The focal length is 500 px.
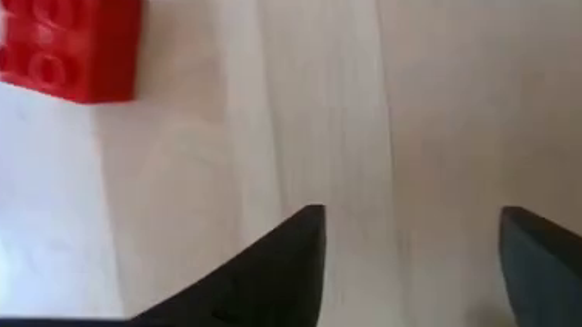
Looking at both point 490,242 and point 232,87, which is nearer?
point 490,242

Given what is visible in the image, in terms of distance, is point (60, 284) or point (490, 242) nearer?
point (490, 242)

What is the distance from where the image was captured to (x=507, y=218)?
95 millimetres

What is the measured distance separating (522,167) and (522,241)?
0.031 meters

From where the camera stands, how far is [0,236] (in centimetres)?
18.7

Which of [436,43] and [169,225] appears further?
[169,225]

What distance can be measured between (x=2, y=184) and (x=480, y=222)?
0.519ft

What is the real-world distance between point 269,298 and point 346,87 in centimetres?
7.2

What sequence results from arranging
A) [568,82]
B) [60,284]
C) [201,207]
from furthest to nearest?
1. [60,284]
2. [201,207]
3. [568,82]

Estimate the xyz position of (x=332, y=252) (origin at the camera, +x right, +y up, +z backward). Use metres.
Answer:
(0.012, -0.024, -0.135)

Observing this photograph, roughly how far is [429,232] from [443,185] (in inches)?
0.49

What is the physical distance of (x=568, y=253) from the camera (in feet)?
0.246

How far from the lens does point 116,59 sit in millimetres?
143

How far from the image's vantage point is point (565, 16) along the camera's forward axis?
10.2 cm

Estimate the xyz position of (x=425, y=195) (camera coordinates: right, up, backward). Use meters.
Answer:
(0.034, -0.008, -0.122)

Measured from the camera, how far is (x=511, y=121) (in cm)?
11.0

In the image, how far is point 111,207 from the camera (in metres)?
0.165

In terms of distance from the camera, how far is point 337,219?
13.3cm

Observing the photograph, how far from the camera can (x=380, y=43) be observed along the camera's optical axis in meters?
0.121

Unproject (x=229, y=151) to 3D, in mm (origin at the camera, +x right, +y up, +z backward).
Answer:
(-17, 3, -144)

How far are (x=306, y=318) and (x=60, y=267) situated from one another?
0.389ft

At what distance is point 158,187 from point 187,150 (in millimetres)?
16

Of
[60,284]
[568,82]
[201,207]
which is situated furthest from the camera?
[60,284]
